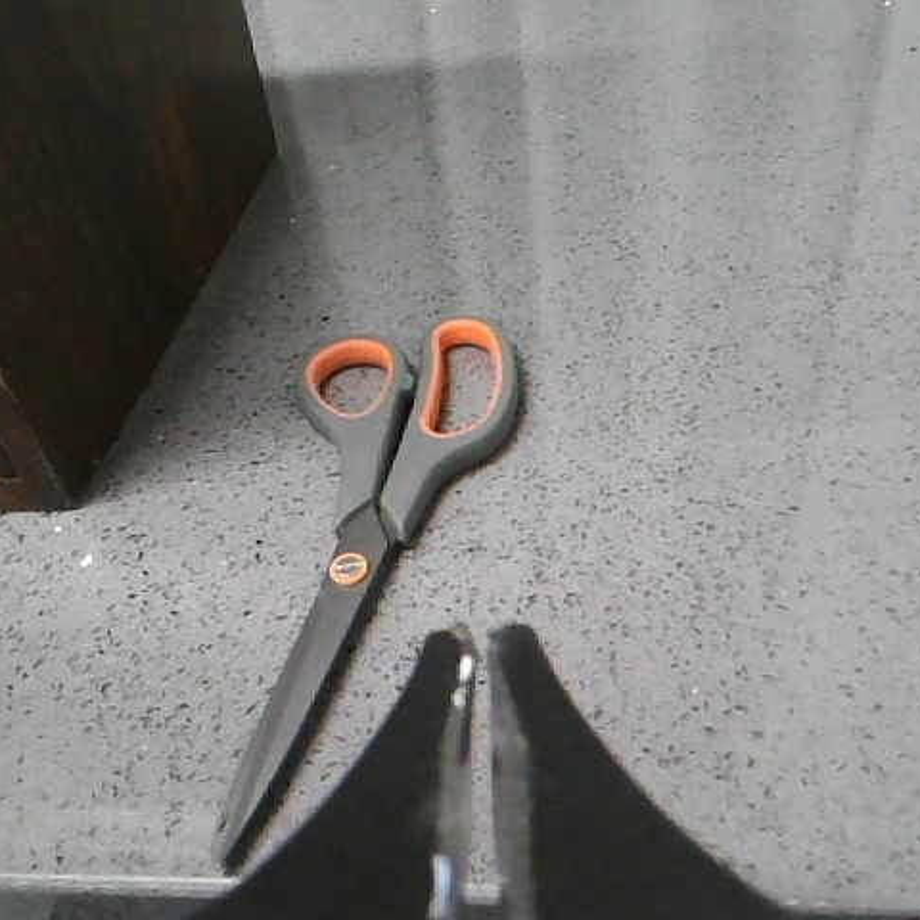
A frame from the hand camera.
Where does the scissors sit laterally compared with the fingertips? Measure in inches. 0.9 left
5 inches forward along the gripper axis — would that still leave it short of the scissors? yes
